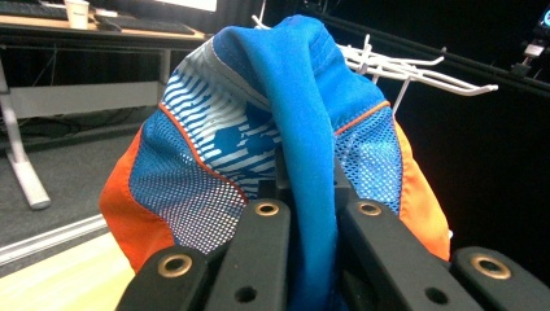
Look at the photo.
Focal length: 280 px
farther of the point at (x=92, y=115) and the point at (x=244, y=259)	The point at (x=92, y=115)
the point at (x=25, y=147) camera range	150 centimetres
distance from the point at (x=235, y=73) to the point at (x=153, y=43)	114 centimetres
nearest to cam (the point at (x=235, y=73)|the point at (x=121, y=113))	The point at (x=235, y=73)
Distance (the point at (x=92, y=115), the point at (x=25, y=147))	49 centimetres
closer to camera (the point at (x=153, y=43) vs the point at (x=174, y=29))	The point at (x=153, y=43)
